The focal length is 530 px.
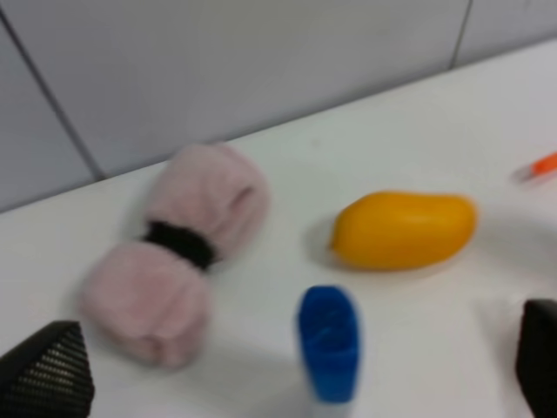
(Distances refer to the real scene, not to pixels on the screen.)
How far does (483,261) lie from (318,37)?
25.7 cm

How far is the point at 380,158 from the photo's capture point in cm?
52.1

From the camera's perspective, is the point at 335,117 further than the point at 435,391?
Yes

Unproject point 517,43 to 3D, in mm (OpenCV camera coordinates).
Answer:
(278, -189, 622)

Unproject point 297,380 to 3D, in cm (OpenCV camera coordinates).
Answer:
(1.4, 13.2, 39.9)

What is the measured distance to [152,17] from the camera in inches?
16.48

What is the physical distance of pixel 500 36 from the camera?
602mm

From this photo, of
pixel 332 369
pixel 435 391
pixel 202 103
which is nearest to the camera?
pixel 332 369

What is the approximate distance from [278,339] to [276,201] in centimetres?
13.4

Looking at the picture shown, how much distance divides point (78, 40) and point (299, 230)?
237mm

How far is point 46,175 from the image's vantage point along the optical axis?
1.658ft

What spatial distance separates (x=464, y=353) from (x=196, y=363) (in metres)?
0.204

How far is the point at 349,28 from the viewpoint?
20.50 inches

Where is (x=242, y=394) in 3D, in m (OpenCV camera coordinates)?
(-0.027, 0.141, 0.396)

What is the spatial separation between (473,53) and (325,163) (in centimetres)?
23.2

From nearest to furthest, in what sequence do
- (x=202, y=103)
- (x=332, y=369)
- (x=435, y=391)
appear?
(x=332, y=369)
(x=435, y=391)
(x=202, y=103)

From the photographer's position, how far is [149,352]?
15.04 inches

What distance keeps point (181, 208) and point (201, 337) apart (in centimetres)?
10.3

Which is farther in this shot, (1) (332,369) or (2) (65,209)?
(2) (65,209)

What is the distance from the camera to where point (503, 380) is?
1.274ft

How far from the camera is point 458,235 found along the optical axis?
0.414 m

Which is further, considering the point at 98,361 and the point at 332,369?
the point at 98,361

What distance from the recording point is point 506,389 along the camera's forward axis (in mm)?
385
